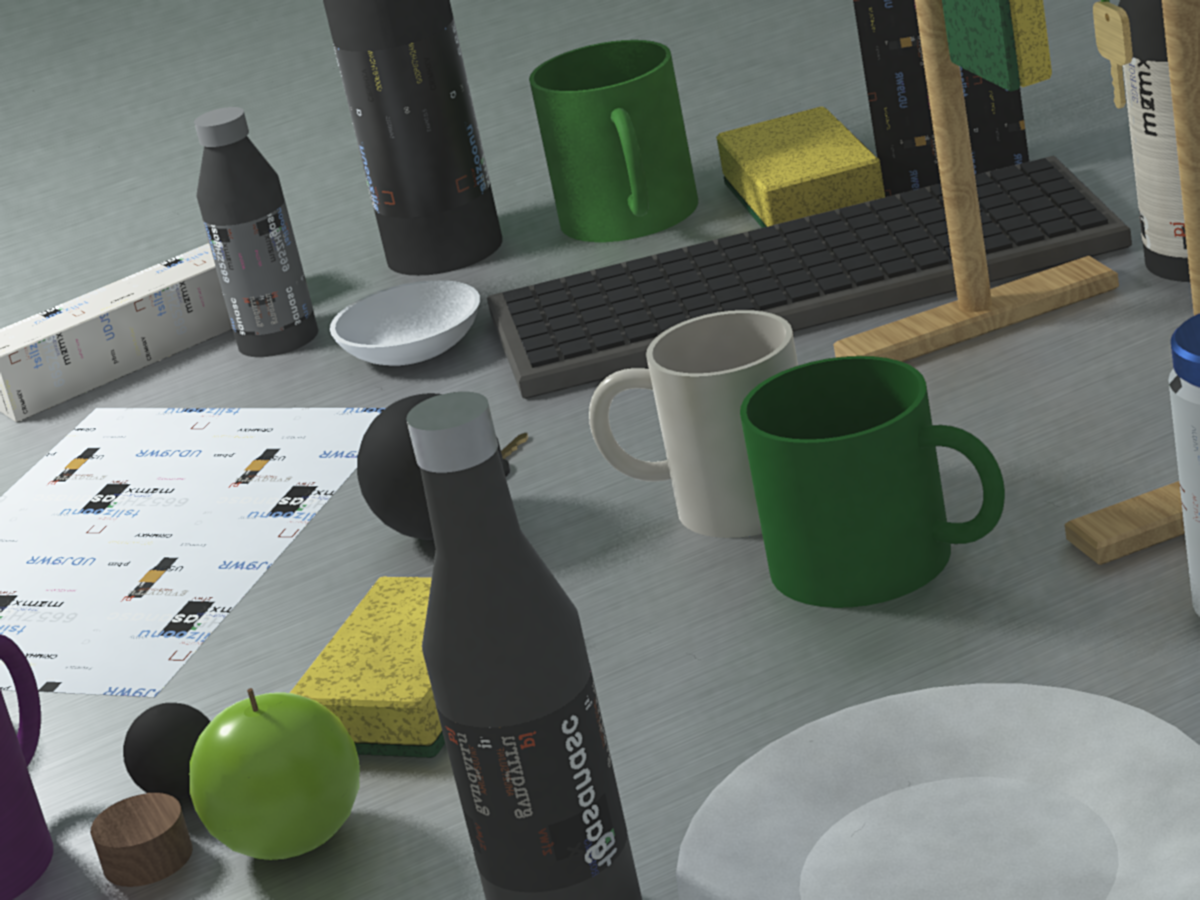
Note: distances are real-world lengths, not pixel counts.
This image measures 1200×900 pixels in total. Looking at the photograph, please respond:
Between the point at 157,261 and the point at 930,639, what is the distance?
0.79 m

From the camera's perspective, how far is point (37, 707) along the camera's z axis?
4.034 ft

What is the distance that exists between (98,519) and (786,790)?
0.53 m

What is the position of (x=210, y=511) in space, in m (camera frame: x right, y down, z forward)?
(-0.211, 0.033, 1.472)

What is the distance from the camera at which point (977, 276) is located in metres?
1.48

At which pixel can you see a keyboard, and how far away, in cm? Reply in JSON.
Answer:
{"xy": [797, 272], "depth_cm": 156.6}

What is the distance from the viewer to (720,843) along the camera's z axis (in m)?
1.08

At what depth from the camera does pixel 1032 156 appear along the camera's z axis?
1700 millimetres

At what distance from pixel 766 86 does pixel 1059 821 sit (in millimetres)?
930

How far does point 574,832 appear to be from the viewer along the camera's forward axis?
1.02 metres

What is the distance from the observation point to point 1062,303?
4.901 ft

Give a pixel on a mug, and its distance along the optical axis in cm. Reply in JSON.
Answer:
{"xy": [614, 140], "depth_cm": 167.5}

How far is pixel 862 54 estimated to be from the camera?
1643mm

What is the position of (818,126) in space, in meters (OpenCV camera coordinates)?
(0.138, -0.204, 1.719)

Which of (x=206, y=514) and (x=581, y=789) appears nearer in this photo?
(x=581, y=789)

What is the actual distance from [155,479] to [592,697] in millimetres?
563

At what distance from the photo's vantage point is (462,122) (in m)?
1.69

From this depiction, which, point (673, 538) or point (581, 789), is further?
point (673, 538)

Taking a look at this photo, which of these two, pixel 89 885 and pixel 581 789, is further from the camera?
pixel 89 885
